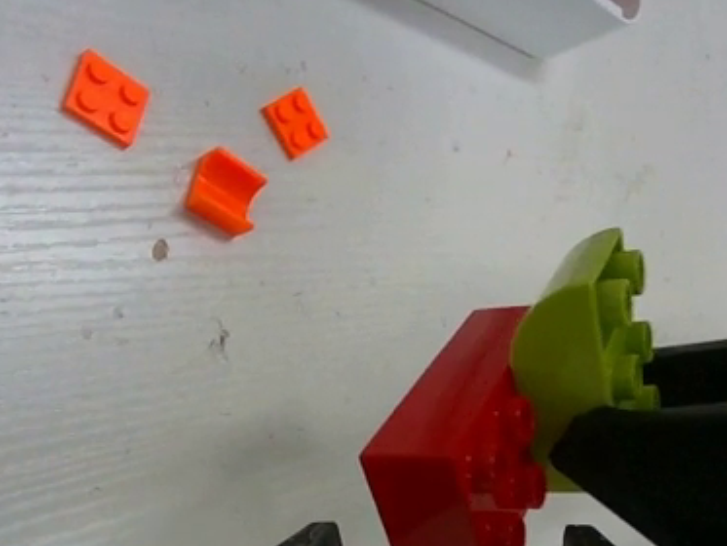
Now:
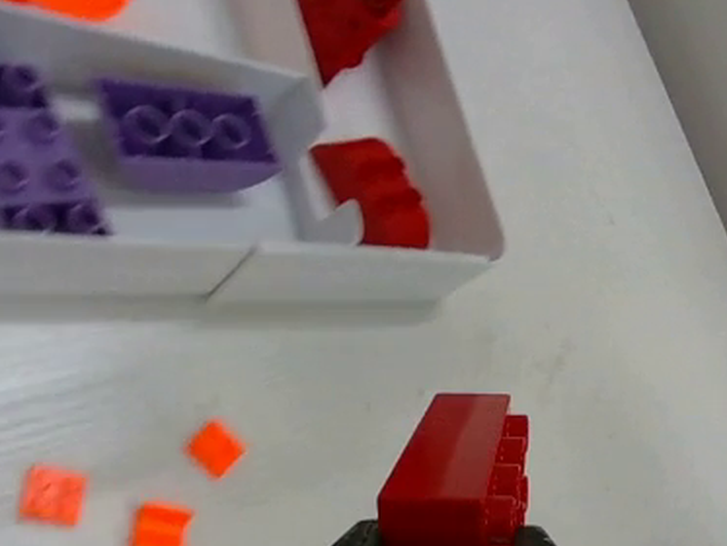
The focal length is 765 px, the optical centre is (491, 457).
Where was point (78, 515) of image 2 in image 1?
[133, 135]
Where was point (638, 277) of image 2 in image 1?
[720, 128]
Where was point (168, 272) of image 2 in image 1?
out of view
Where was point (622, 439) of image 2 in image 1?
[676, 287]
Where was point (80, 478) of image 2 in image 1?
[142, 92]
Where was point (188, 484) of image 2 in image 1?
[261, 150]
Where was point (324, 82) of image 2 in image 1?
out of view
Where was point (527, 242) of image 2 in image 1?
[632, 40]
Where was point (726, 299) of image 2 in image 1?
out of view
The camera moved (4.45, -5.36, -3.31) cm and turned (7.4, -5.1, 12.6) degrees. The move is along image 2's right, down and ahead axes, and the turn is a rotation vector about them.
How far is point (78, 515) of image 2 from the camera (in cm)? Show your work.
In image 1: (133, 135)
Lens distortion: small
Corrected for the turn = (133, 135) rotated by (-7.4, 5.1, -12.6) degrees = (178, 326)
Disparity in y = 326 - 515 = -189 px
Pixels from centre = 326 - 457 = -131 px
Depth = (focal length * move down - pixels from centre * move ahead) / disparity = (765 * (-5.36) - (-131) * (-3.31)) / (-189) = (-4100.4 - 433.61) / (-189) = -4534.01 / (-189) = 24.0 cm
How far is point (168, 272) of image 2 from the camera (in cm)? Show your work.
In image 1: out of view, so can't triangulate
Estimated depth ≈ 25.5 cm
